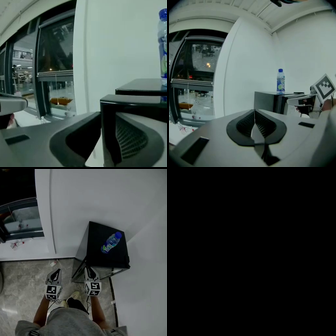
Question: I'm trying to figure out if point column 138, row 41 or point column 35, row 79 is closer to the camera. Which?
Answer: point column 138, row 41

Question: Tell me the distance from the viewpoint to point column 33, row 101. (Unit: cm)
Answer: 160.6 centimetres

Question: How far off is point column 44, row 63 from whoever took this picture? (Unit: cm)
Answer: 125.0 centimetres

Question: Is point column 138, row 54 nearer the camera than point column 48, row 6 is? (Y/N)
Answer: Y

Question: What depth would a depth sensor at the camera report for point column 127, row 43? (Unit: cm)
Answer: 42.9 centimetres

